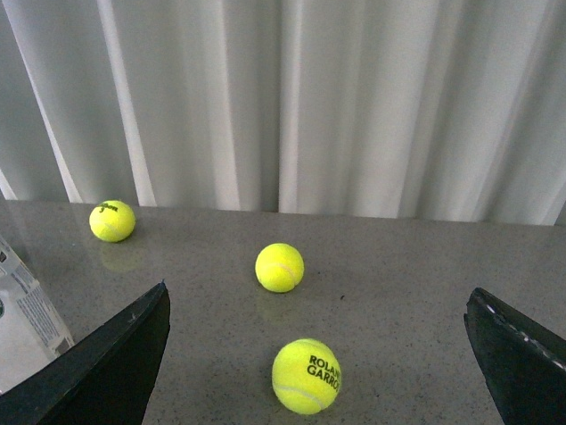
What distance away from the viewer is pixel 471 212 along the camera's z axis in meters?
0.68

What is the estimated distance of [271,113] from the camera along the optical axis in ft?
2.06

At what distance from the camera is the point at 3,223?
63.9 centimetres

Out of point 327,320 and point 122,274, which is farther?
point 122,274

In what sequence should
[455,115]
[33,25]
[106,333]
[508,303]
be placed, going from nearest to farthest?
[106,333], [508,303], [33,25], [455,115]

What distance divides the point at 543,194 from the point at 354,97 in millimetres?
402

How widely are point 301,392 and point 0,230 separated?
2.006ft

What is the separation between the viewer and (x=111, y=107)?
0.63 metres

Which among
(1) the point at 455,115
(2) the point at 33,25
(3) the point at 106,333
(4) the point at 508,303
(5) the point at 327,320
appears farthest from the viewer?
(1) the point at 455,115

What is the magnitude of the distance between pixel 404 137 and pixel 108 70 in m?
0.51

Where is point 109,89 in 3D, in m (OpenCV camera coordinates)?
(-0.301, -0.212, 0.611)

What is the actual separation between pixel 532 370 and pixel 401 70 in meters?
0.56

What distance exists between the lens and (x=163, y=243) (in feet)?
1.96

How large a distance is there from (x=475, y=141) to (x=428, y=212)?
6.75 inches

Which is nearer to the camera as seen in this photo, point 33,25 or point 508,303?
point 508,303

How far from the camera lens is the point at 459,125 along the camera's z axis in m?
0.62

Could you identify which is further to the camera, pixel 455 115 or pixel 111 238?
pixel 455 115

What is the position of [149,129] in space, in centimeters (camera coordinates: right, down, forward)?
(-23.3, -14.5, 61.8)

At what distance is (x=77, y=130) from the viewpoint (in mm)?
634

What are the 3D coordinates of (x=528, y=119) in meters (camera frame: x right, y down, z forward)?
(0.423, -0.161, 0.609)

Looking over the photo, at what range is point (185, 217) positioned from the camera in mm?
673

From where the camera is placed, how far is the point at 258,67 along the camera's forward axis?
1.901ft

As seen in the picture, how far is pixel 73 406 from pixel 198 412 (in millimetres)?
333
